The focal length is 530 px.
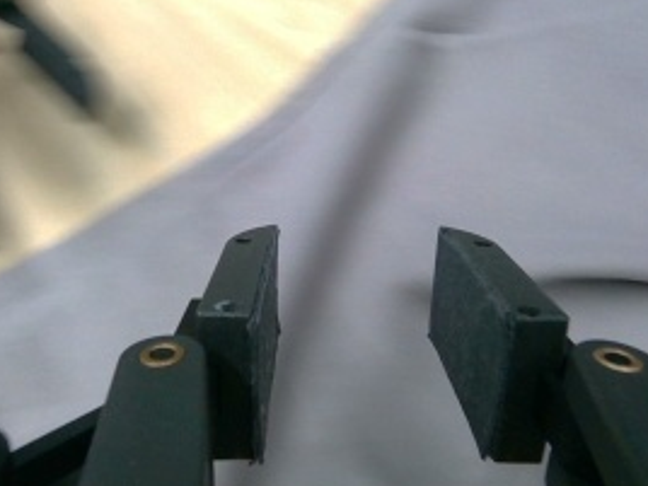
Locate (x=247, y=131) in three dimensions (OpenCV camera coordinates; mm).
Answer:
(-32, -47, 220)

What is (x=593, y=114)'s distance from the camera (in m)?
0.216

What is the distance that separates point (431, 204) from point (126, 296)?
0.114 m

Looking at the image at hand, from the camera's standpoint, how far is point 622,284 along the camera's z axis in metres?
0.175

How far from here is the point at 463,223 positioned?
190 mm

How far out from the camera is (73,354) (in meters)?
0.170

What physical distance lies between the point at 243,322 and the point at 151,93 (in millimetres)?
193

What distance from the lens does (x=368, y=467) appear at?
0.147m

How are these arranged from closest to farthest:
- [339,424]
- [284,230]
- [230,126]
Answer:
[339,424] → [284,230] → [230,126]

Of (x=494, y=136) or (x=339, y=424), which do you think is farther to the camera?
(x=494, y=136)

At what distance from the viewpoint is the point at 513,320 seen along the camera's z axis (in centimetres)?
7.6

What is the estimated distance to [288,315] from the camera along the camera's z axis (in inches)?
6.86

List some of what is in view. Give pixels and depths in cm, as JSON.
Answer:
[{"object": "trousers", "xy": [576, 122], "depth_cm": 21.4}]

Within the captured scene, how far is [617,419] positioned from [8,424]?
0.167 meters

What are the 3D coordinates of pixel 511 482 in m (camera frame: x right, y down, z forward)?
(0.050, 0.064, 0.143)

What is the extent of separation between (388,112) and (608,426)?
0.178 meters

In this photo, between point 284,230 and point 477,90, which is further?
point 477,90

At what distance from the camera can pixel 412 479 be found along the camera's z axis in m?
0.145
